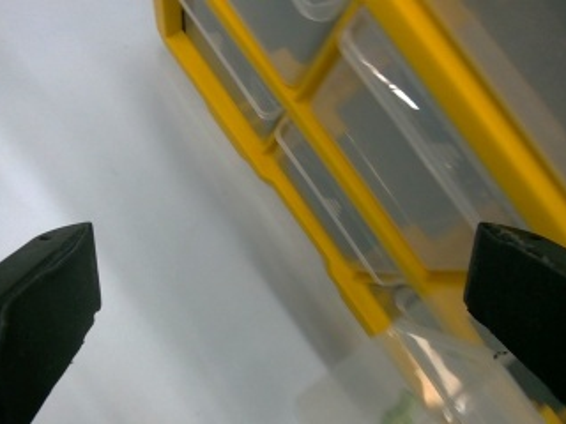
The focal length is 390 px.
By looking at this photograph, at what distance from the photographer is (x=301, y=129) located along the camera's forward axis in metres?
0.218

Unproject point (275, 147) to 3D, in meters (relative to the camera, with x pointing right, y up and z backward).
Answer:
(-0.007, 0.048, -0.286)

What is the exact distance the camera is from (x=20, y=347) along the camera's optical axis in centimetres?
5.7

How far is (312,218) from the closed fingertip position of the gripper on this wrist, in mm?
192

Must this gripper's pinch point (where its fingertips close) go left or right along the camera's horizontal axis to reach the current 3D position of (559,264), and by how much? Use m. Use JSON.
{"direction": "right", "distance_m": 0.052}

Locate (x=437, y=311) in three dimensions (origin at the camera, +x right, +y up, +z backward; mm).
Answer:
(81, -53, -210)

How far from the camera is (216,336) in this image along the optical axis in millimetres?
298

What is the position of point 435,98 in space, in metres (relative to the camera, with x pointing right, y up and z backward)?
(0.048, 0.036, -0.126)

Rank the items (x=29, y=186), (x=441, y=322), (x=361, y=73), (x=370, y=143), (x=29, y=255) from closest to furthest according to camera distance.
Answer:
(x=29, y=255)
(x=361, y=73)
(x=370, y=143)
(x=441, y=322)
(x=29, y=186)

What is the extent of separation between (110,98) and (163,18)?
78 mm

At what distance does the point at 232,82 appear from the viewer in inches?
11.15

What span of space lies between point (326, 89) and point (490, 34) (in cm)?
8.3

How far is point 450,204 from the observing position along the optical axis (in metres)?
0.166

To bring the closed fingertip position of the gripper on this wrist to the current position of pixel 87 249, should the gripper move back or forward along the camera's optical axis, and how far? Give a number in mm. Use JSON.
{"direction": "back", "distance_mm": 33}

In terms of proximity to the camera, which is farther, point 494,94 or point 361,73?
point 361,73

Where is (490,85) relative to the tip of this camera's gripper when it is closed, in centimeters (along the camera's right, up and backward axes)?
(6.2, 4.4, -0.6)

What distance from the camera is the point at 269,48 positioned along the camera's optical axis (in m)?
0.203

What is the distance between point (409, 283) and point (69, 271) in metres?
0.185

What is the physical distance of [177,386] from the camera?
0.286 metres

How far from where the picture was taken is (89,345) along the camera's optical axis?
274 mm

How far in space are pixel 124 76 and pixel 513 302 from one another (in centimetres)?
32.0

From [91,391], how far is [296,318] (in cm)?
16.4

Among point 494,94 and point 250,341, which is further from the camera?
point 250,341

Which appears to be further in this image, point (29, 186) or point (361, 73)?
point (29, 186)

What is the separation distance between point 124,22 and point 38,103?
0.332ft

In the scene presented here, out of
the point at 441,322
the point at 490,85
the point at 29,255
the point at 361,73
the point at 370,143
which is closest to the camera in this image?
the point at 29,255

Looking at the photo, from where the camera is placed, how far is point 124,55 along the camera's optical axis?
31.4cm
